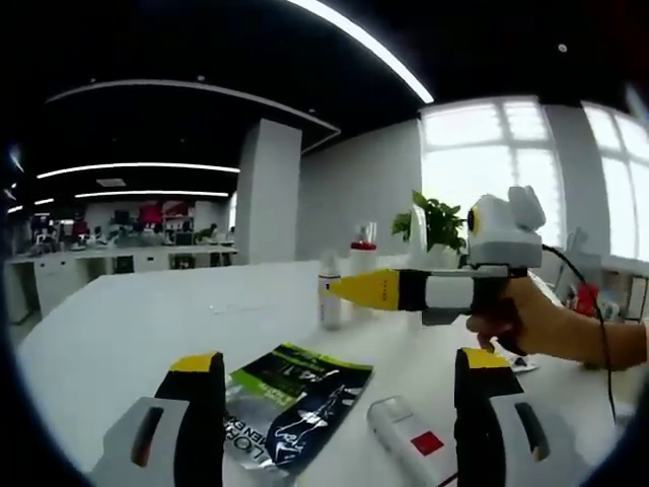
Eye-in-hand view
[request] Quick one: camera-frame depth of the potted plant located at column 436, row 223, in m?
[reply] 0.90 meters
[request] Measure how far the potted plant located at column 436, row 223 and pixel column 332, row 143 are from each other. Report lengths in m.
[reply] 3.18 meters
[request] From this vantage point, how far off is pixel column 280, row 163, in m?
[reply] 2.72 meters
